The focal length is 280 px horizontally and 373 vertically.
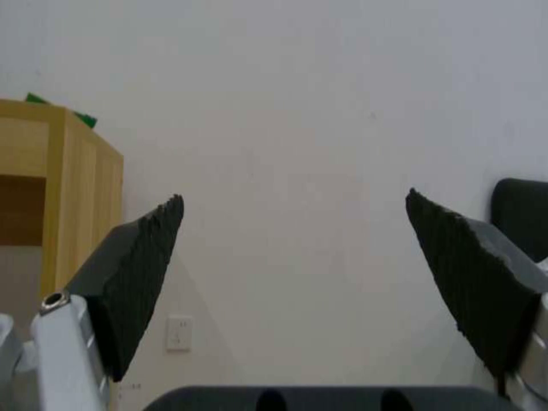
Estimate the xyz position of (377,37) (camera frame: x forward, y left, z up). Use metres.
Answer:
(1.135, -0.415, 0.523)

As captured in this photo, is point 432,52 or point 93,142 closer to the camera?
point 93,142

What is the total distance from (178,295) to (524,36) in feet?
5.734

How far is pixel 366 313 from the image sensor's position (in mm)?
1131

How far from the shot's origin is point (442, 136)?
1.207 metres

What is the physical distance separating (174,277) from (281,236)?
406 millimetres

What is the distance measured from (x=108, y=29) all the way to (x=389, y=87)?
1067 mm

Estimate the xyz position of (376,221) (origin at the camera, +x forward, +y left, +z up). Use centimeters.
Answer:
(114.6, -41.5, -4.5)

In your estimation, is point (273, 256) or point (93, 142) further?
point (273, 256)

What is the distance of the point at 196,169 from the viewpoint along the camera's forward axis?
3.285ft

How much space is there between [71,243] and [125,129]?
0.533 meters

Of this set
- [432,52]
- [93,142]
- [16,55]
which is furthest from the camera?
[432,52]

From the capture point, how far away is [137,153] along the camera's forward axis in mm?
958

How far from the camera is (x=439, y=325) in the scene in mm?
1186

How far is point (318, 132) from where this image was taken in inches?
43.01

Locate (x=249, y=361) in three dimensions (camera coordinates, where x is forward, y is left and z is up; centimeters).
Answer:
(104.0, 10.2, -43.6)

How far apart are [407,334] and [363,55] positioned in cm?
88.9

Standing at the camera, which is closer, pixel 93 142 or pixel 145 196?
pixel 93 142

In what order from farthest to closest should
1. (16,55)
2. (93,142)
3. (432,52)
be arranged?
(432,52) > (16,55) > (93,142)

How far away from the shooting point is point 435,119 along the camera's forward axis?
1199 mm

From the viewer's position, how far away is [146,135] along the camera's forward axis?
3.157 feet

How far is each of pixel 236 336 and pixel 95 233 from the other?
58.8 centimetres

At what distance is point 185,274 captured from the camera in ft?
3.281
